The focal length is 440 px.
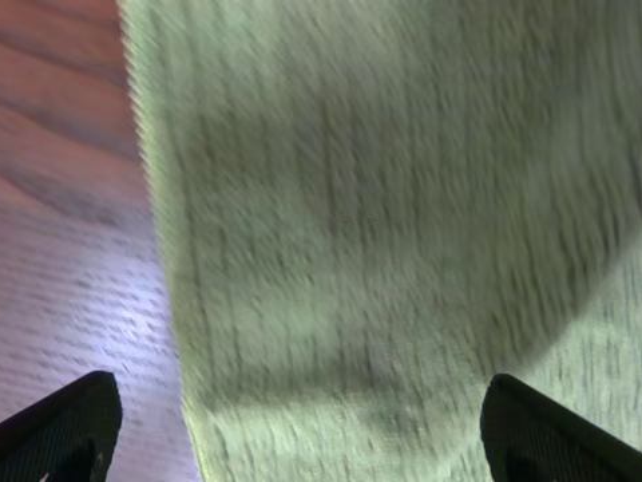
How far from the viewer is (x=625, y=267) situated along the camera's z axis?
0.132 m

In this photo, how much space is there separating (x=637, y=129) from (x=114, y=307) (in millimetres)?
153

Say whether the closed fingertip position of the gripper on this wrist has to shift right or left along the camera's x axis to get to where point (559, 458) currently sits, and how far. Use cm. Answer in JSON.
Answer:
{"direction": "right", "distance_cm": 4.4}

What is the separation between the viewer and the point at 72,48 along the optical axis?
0.342 ft

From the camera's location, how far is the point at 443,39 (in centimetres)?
11.3

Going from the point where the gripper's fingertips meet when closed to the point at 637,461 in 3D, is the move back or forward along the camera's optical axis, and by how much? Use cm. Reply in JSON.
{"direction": "back", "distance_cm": 3.3}

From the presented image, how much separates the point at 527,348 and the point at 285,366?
74 millimetres

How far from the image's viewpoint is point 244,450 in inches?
5.26

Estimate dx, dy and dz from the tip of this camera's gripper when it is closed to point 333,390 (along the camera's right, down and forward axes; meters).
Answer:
(0.010, 0.011, 0.037)

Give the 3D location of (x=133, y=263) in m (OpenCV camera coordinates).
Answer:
(-0.052, 0.006, 0.117)

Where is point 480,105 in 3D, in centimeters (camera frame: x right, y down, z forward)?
(4.2, -3.6, 11.8)

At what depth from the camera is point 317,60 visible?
0.111 metres

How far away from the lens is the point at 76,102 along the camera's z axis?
10.7 centimetres

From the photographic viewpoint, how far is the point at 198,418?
5.11 inches

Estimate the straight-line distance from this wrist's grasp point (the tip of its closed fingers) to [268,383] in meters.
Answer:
0.037

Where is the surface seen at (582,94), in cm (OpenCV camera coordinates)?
(7.0, -3.9, 12.0)

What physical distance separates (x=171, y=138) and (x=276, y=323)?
0.192 feet

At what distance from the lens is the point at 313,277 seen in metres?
0.124

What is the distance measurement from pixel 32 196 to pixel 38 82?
0.096ft

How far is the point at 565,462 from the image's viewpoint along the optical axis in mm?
69

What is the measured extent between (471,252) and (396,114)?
4.4cm

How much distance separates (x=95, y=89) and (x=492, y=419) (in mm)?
121
